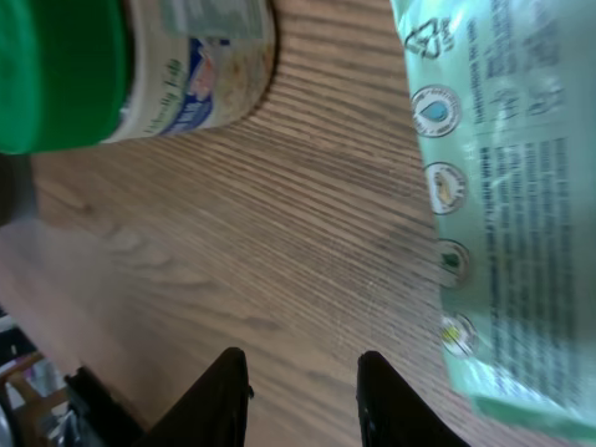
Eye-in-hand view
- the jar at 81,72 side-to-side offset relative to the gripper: 5.7 centimeters left
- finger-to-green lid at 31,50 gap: 9.8 centimeters
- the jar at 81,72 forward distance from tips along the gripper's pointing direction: 3.6 centimeters
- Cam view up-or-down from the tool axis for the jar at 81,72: up
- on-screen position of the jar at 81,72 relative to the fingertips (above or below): above
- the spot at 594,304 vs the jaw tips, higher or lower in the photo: higher
